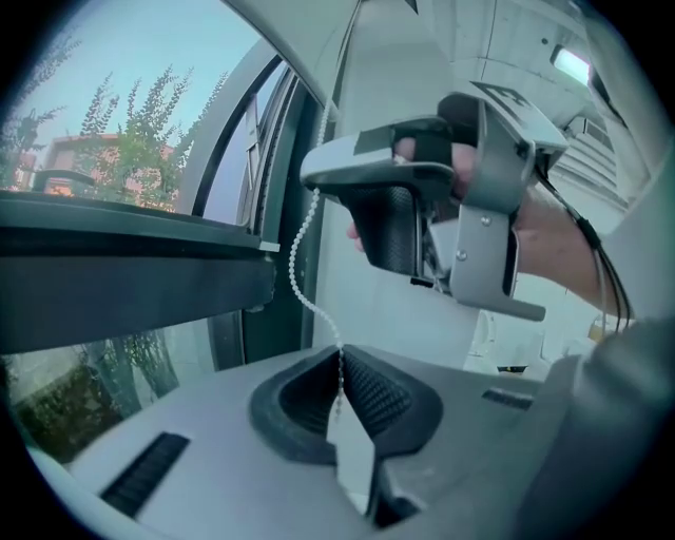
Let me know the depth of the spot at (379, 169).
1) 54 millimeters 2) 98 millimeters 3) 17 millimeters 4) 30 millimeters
2)
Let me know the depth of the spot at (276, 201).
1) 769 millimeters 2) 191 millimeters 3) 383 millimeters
2)
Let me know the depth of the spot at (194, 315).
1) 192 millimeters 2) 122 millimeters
2)
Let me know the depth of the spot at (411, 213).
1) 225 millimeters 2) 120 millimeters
2)
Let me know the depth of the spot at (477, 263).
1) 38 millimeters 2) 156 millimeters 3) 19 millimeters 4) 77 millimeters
4)
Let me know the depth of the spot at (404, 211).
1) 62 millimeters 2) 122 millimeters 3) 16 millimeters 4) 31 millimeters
2)
